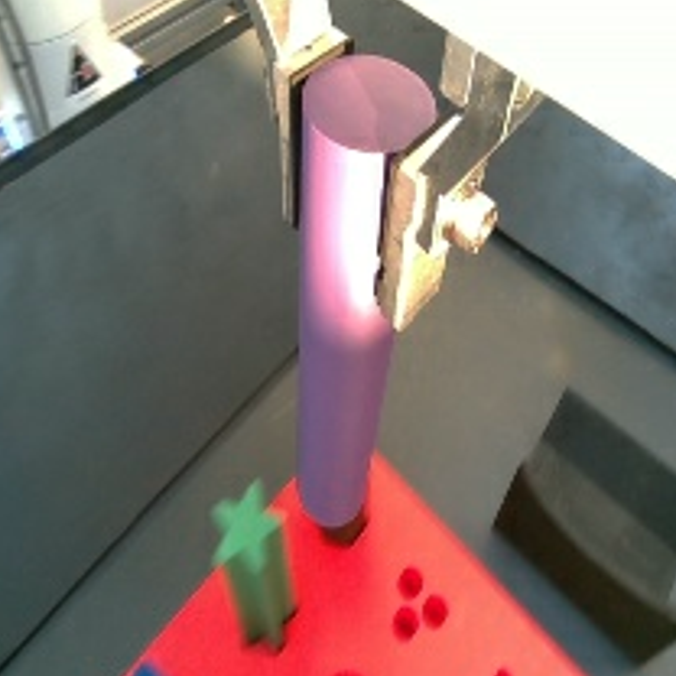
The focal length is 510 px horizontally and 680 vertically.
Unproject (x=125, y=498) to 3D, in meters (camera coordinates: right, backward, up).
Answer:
(-0.168, -0.394, -0.095)

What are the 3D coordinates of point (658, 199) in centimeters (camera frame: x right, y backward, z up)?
(30.4, -48.9, 9.8)

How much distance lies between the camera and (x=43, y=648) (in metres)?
0.357

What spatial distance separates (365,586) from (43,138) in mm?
367

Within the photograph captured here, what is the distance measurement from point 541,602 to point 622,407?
0.549ft

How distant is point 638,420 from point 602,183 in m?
0.180

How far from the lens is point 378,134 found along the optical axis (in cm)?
12.2

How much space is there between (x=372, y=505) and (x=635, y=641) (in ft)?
0.622

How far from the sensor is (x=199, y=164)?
43.0 centimetres

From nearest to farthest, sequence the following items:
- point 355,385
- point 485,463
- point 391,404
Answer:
point 355,385, point 485,463, point 391,404

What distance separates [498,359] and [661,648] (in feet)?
0.706

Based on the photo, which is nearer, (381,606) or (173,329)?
(381,606)

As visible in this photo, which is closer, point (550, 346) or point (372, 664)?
point (372, 664)

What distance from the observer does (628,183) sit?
50.1 cm

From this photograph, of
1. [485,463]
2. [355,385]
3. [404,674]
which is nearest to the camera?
[355,385]

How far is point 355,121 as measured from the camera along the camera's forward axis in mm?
124

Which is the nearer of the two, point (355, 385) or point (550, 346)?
point (355, 385)

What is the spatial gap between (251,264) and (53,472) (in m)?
0.202

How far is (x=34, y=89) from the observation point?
1.618 feet

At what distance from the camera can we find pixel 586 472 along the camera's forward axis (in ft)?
1.375

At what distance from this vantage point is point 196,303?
1.404 feet

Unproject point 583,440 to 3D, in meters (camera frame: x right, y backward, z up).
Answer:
(0.201, -0.420, -0.063)

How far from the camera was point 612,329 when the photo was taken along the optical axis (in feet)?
1.658
